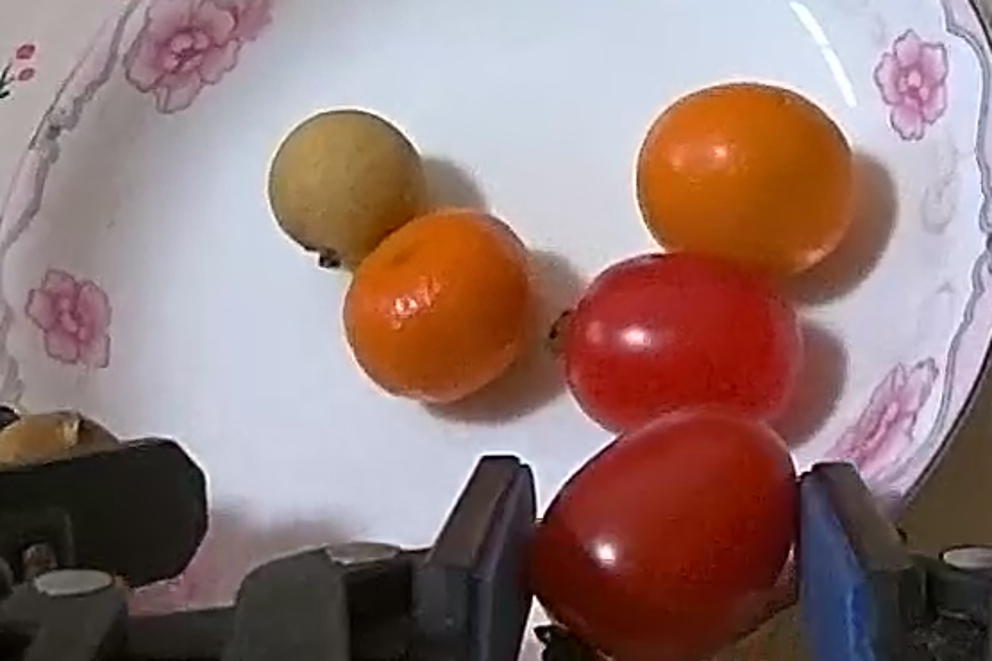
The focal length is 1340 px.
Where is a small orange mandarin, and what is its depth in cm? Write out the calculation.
Position in the image: (748, 172)
Endpoints: (642, 148), (852, 200)
Span in pixels = √((852 - 642)² + (200 - 148)²) = 216 px
Actual span ≈ 3.5 cm
Distance from the camera = focal length · actual span / span in pixels = 1340 · 3.5 / 216 = 21.7 cm
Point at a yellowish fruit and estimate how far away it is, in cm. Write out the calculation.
Position in the image: (340, 179)
Endpoints: (282, 229), (401, 134)
Span in pixels = √((401 - 282)² + (229 - 134)²) = 152 px
Actual span ≈ 2.8 cm
Distance from the camera = focal length · actual span / span in pixels = 1340 · 2.8 / 152 = 24.7 cm
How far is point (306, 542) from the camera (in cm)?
21.5
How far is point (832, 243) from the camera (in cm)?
21.2
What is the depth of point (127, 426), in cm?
22.4
